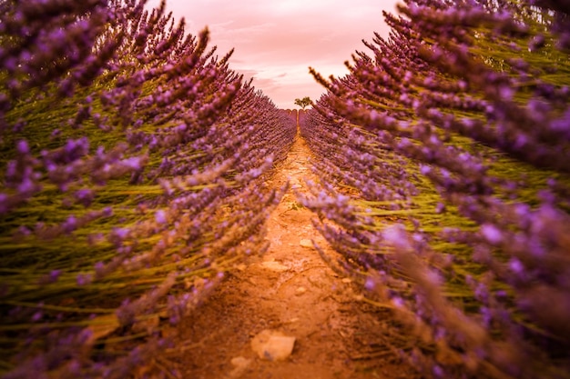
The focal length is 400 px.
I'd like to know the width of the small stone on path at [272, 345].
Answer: Roughly 9.5 centimetres
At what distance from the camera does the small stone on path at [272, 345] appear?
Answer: Roughly 89.2 centimetres
